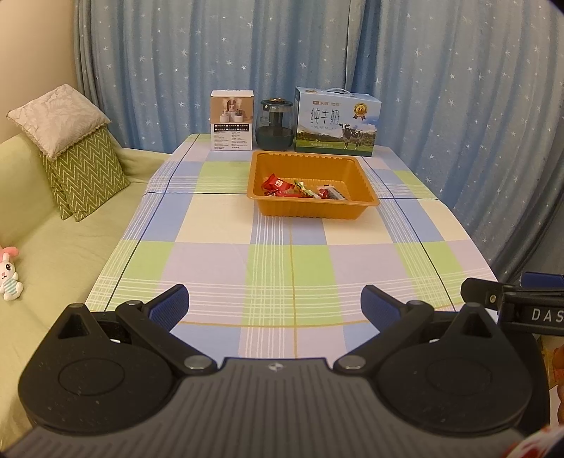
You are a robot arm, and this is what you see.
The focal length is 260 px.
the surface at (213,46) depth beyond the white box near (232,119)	6.9 inches
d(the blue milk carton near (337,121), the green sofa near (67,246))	46.4 inches
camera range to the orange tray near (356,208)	21.4 inches
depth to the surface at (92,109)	40.0 inches
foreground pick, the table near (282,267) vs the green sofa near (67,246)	the table
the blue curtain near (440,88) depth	31.7 inches
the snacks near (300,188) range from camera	24.1 inches
